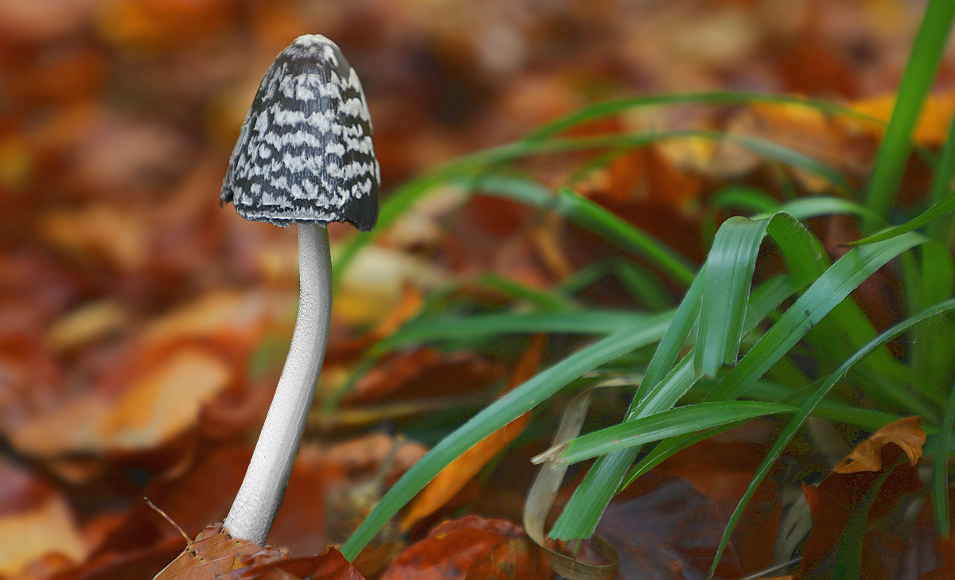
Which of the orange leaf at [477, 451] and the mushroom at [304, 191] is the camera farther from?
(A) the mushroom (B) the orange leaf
B
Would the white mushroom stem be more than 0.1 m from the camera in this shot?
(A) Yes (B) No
A
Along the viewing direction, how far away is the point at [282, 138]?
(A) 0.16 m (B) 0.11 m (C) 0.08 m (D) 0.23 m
D
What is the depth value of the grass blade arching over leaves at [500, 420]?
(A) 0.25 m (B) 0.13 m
A
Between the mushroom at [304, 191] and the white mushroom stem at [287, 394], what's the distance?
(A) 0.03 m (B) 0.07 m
B
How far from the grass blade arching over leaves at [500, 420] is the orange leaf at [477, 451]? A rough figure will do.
0.03 m
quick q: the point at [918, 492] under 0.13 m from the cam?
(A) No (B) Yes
A
